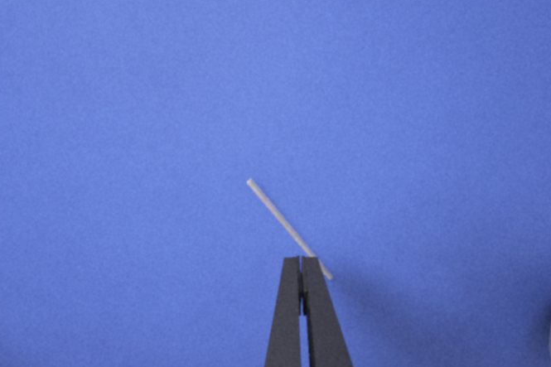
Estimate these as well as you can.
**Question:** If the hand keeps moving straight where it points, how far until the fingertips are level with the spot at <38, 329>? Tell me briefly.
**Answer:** Approx. 1.3 inches.

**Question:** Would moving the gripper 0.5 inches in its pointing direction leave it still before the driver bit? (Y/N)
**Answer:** Y

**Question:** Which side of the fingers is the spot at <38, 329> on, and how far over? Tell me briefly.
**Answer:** Maybe 7.9 inches to the left.

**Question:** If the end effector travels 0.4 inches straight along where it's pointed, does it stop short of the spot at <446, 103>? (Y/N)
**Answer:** Y

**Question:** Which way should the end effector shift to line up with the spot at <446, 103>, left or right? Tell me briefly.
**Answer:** Confirmed: right.

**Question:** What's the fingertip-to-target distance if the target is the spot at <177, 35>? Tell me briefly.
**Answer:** Looks like 4.0 inches.

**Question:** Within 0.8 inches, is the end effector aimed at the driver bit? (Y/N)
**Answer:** Y

